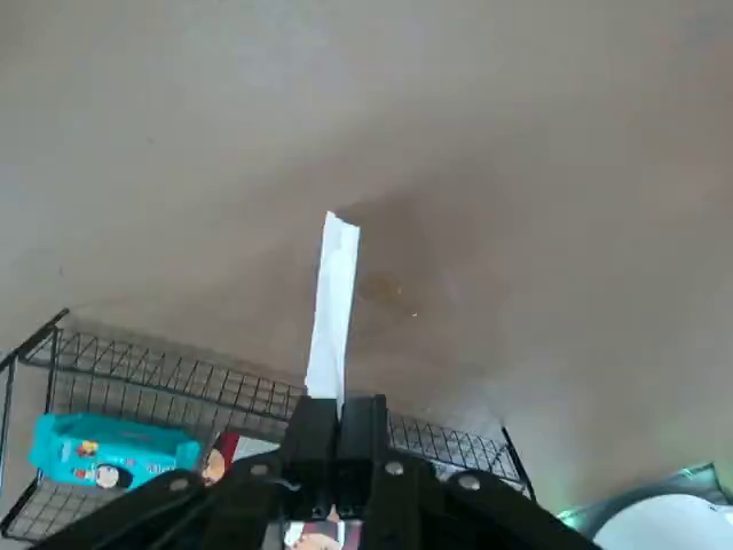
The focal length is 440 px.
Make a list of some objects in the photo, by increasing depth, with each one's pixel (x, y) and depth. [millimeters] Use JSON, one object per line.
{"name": "black wire rack", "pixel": [88, 371], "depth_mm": 306}
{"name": "red and white package", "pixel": [230, 446], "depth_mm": 375}

